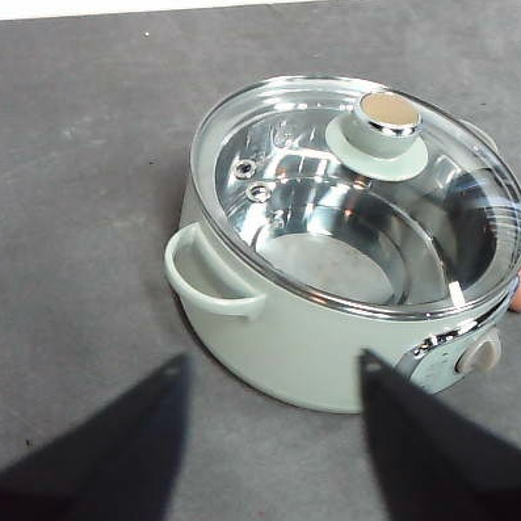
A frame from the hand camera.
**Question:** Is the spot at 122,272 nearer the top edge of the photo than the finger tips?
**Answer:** yep

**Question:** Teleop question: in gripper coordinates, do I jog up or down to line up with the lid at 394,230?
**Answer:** down

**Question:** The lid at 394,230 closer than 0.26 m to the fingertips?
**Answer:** nope

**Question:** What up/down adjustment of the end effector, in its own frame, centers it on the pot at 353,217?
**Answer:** down: 0.083 m

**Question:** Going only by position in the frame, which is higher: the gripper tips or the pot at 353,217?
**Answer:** the pot at 353,217

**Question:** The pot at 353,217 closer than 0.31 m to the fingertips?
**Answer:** nope

